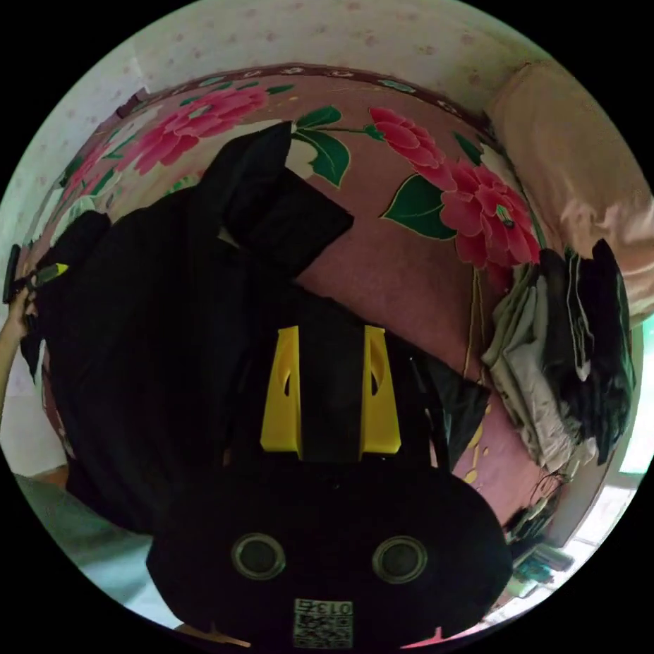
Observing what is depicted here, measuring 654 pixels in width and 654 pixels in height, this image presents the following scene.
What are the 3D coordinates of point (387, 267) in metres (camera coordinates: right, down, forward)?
(0.093, -0.091, 0.287)

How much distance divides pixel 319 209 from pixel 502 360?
1.240 feet

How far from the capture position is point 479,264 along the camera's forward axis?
1.018 ft

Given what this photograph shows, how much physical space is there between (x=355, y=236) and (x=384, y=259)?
0.188 feet

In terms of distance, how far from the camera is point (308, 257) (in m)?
0.274

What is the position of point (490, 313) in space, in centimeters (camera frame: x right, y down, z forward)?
(30.8, -2.7, 29.5)

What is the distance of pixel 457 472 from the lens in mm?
235

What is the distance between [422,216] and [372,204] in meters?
0.100

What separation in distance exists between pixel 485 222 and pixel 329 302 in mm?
432

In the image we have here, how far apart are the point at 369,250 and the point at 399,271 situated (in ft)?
0.188

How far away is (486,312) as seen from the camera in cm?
29.5

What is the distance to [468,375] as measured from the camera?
0.891 feet

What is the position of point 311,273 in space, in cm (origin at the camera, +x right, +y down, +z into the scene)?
(-2.2, -7.6, 27.3)

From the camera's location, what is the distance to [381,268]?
286mm

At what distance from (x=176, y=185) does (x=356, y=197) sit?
1.251 feet

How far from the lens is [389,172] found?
0.324 meters

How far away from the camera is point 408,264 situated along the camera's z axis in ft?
0.956

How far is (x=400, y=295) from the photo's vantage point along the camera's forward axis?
0.282 m
